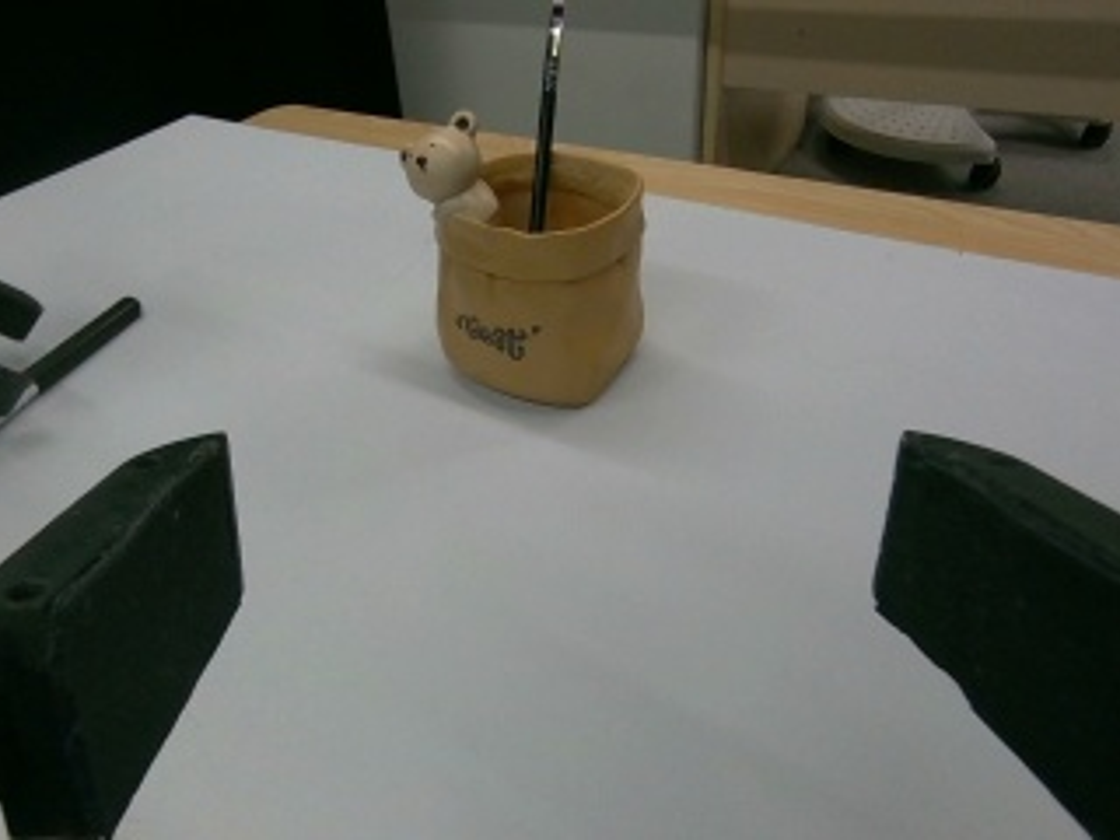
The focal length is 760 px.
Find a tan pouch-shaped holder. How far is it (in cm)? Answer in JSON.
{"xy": [540, 299], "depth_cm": 26.9}
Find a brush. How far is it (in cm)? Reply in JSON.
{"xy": [82, 348], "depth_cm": 37.0}
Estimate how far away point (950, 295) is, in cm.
33.0
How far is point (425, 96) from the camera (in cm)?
171.5
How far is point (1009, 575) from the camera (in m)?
0.08
